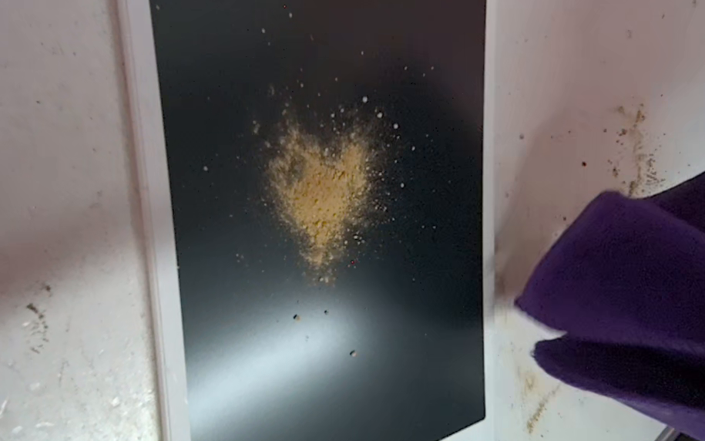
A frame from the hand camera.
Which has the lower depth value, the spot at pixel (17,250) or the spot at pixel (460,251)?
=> the spot at pixel (17,250)
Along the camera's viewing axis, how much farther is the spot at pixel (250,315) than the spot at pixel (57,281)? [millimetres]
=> around 34 millimeters
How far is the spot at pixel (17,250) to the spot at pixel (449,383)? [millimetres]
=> around 175 millimeters
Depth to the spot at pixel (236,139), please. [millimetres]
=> around 165 millimeters
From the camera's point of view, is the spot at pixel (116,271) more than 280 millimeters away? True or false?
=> false
